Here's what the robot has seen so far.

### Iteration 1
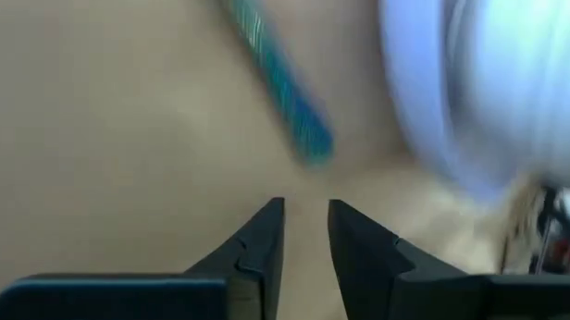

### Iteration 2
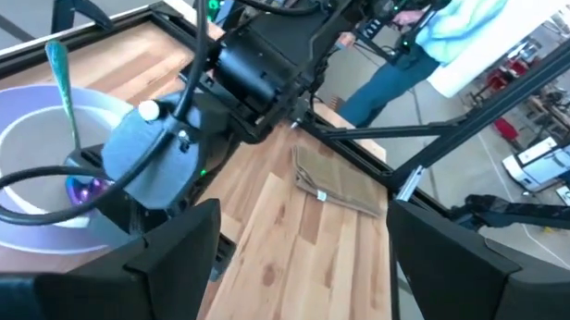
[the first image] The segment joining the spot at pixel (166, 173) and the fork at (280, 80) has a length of 5.4 centimetres.
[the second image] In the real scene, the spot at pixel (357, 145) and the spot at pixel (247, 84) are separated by 64.9 centimetres, point to point.
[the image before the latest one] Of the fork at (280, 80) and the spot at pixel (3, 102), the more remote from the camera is the fork at (280, 80).
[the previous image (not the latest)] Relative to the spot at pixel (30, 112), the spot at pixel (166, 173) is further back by 2.6 centimetres.
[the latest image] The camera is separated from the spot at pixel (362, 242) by 61.8 centimetres.
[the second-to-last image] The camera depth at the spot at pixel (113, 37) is 8.5 centimetres.
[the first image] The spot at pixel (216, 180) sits 11.7 centimetres from the camera.
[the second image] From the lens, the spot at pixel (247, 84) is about 21.0 centimetres away.
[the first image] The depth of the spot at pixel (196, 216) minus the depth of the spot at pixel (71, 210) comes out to 2.6 centimetres.
